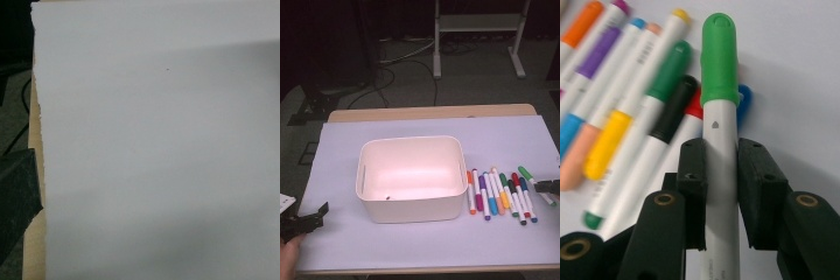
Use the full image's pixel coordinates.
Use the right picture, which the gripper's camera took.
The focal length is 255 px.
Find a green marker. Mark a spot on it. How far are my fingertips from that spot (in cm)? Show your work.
Where the fingertips would meet: pixel (715, 154), depth ≈ 11.2 cm
Green marker: pixel (719, 111), depth ≈ 10.1 cm
Forward = object depth - fingertip depth = 10.1 - 11.2 = -1.1 cm
Right of the fingertips ≈ 0.1 cm
Down from the fingertips ≈ -1.8 cm
Total distance = sqrt(forward^2 + right^2 + down^2) = sqrt((-1.1)^2 + 0.1^2 + (-1.8)^2) = 2.1 cm
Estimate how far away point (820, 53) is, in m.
0.16
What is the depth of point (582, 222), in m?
0.17
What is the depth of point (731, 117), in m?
0.10
